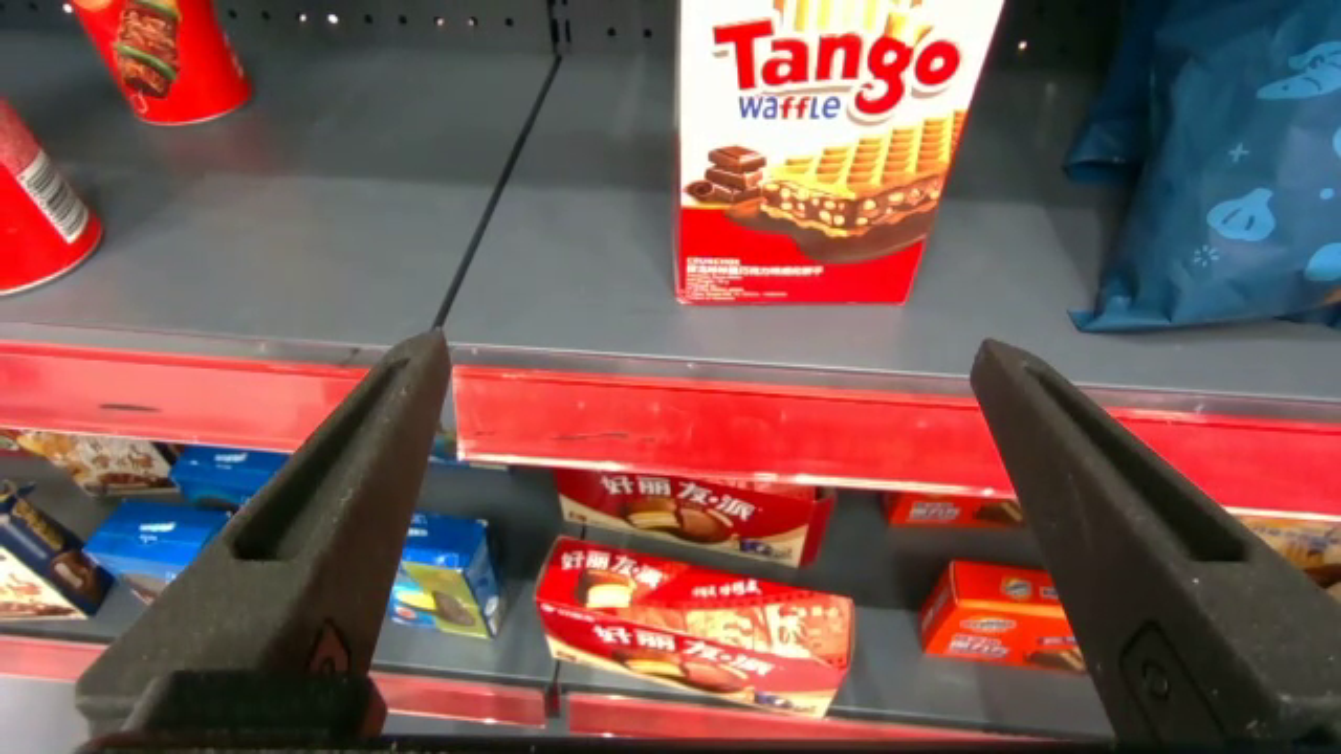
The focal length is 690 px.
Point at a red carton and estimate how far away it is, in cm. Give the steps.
Location: (734, 637)
Edge pixels: (538, 595), (847, 662)
Size in pixels = √((847 - 538)² + (662 - 595)²) = 316 px
Physical size ≈ 23.6 cm
Depth = focal length · physical size / size in pixels = 690 · 23.6 / 316 = 51.5 cm
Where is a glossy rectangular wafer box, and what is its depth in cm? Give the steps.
Location: (757, 520)
Edge pixels: (559, 501), (824, 528)
Size in pixels = √((824 - 559)² + (528 - 501)²) = 266 px
Physical size ≈ 25.3 cm
Depth = focal length · physical size / size in pixels = 690 · 25.3 / 266 = 65.6 cm
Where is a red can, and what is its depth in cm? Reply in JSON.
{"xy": [160, 40], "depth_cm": 39.3}
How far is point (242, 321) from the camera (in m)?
0.30
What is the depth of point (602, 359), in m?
0.28
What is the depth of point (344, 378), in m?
0.28
